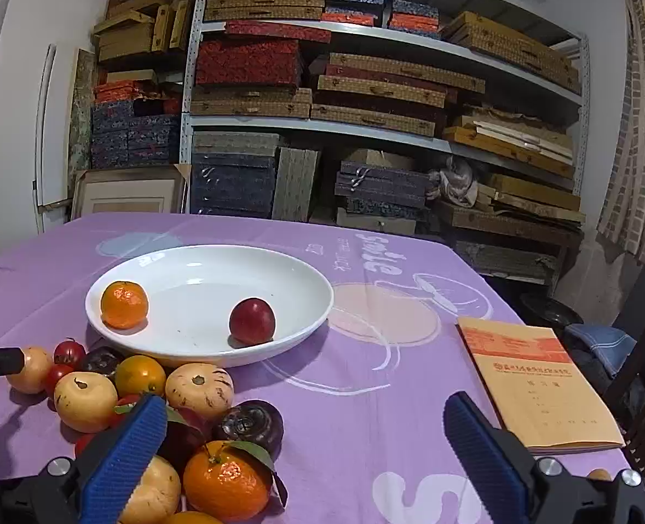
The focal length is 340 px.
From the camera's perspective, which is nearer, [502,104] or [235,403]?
[235,403]

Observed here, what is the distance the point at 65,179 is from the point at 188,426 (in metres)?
1.76

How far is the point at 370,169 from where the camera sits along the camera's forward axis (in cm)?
141.4

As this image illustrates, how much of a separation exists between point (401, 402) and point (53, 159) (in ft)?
5.82

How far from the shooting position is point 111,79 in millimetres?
1346

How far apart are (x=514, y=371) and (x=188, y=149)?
1.51 metres

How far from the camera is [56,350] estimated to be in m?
0.20

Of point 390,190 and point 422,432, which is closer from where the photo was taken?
point 422,432

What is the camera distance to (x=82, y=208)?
1346 mm

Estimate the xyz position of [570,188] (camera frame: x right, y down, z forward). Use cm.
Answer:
(127.2, -41.8, 135.5)

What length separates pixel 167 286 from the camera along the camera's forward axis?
14.89 inches

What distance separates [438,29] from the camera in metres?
1.25

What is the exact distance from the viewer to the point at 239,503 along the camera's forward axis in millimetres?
125

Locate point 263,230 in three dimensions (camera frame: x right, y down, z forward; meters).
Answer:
(-0.124, -0.068, 0.704)

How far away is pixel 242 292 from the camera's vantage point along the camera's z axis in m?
0.39

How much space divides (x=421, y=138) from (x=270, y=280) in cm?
119.1

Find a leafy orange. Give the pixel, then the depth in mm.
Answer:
(228, 481), 128 mm

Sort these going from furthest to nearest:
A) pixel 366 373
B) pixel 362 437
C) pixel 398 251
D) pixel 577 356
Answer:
pixel 577 356
pixel 398 251
pixel 366 373
pixel 362 437
